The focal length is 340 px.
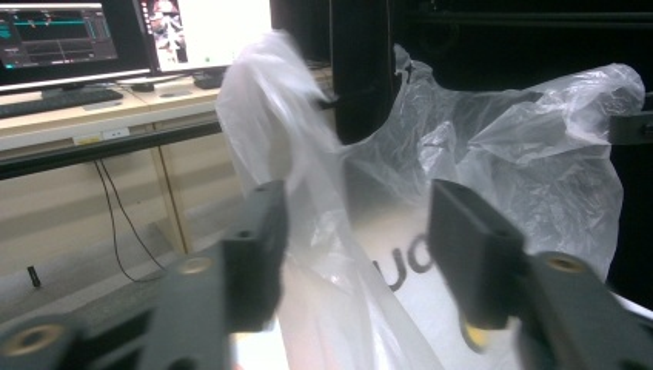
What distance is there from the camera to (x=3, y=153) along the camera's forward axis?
1.027 meters

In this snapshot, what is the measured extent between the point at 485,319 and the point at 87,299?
1721 mm

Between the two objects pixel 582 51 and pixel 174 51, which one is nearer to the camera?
pixel 582 51

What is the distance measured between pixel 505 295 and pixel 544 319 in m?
0.018

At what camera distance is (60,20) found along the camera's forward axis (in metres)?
1.281

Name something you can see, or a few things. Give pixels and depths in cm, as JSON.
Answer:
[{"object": "desk", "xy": [116, 116], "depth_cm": 119.7}]

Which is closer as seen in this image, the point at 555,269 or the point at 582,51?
the point at 555,269

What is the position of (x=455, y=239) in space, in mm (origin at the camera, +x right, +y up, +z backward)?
(36, -15, -92)

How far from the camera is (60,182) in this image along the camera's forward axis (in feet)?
3.818

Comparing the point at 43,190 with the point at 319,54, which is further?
the point at 319,54

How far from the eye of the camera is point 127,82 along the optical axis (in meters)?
1.510

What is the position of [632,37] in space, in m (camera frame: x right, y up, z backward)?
(0.834, 0.403, -0.909)

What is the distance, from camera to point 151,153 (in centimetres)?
133.1

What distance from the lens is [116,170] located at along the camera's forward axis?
1268mm

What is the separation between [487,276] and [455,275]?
14 millimetres

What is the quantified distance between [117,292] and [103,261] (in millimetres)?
236

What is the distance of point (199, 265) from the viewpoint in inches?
2.80

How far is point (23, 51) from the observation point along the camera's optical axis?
4.104ft
